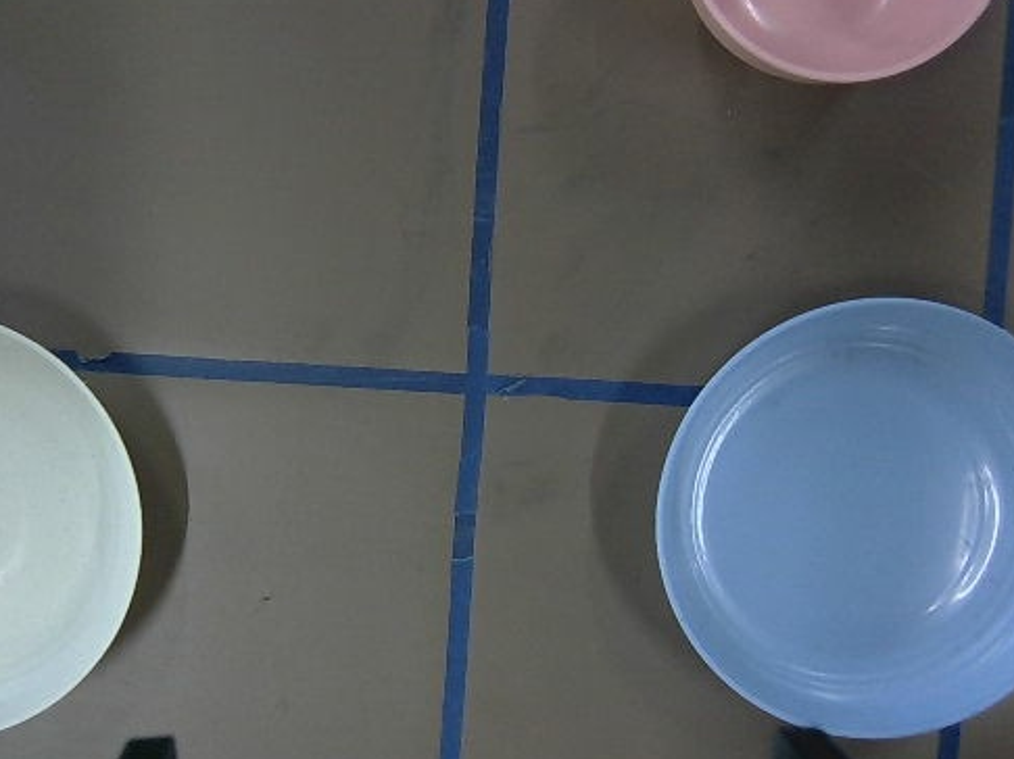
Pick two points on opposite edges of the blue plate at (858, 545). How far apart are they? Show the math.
Real size ~ 19.9 cm
Edges: (858, 301), (858, 735)
Size in pixels = 735 - 301 = 434 px
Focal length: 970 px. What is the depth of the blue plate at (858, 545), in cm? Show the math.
Depth = focal length * real size / size in pixels = 970 * 19.9 / 434 = 44.5 cm
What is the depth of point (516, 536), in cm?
46.6
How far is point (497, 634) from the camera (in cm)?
46.9
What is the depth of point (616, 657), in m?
0.468
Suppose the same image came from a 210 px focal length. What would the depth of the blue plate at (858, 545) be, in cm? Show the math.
Depth = focal length * real size / size in pixels = 210 * 19.9 / 434 = 9.6 cm
